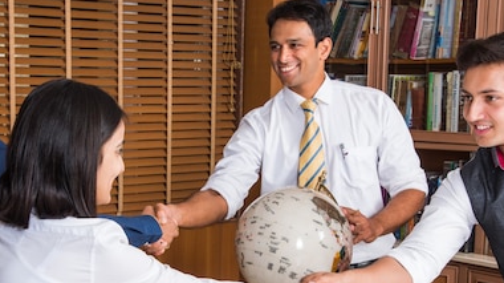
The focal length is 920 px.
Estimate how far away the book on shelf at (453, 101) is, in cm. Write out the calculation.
Opposite edges: (453, 70), (454, 132)
Actual size ≈ 28.7 cm
Size in pixels = √((454 - 453)² + (132 - 70)²) = 62 px
Distance from the camera = focal length · actual size / size in pixels = 920 · 28.7 / 62 = 425.9 cm
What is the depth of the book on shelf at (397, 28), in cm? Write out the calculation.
Opposite edges: (401, 4), (389, 52)
Actual size ≈ 24.0 cm
Size in pixels = √((401 - 389)² + (52 - 4)²) = 49 px
Distance from the camera = focal length · actual size / size in pixels = 920 · 24.0 / 49 = 450.6 cm
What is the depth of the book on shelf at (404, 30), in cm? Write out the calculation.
Opposite edges: (409, 3), (397, 58)
Actual size ≈ 26.9 cm
Size in pixels = √((409 - 397)² + (58 - 3)²) = 56 px
Distance from the camera = focal length · actual size / size in pixels = 920 · 26.9 / 56 = 441.9 cm
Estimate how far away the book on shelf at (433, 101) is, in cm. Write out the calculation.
Opposite edges: (436, 72), (433, 131)
Actual size ≈ 28.0 cm
Size in pixels = √((436 - 433)² + (131 - 72)²) = 59 px
Distance from the camera = focal length · actual size / size in pixels = 920 · 28.0 / 59 = 436.6 cm
